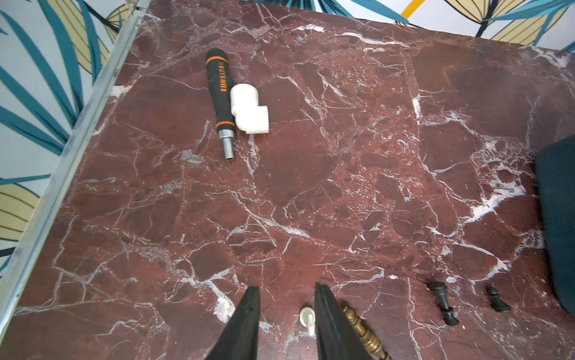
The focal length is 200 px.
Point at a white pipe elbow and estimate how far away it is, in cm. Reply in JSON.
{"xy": [250, 114], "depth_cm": 26.2}
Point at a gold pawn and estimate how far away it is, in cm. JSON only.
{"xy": [368, 338], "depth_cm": 21.5}
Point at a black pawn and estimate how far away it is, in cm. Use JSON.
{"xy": [438, 286], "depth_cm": 23.2}
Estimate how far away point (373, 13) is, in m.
0.377
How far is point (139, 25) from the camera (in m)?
0.337
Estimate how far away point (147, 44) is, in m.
0.325
